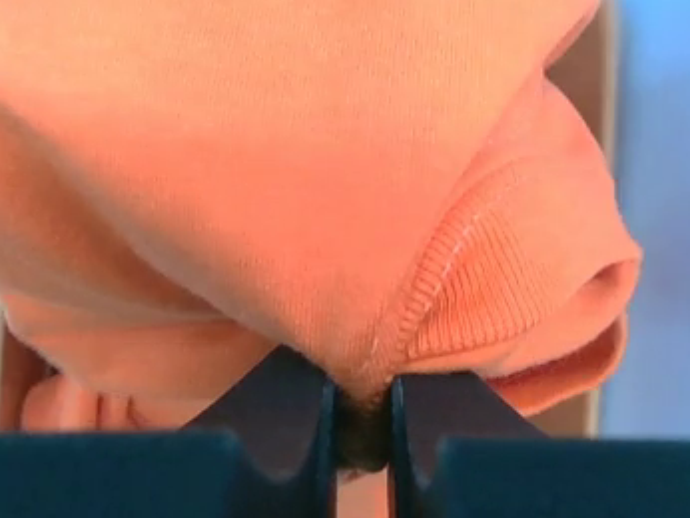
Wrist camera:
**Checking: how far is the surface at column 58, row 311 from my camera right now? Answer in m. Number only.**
0.135

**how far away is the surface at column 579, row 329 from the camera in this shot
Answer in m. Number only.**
0.119

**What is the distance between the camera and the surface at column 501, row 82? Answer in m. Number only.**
0.099

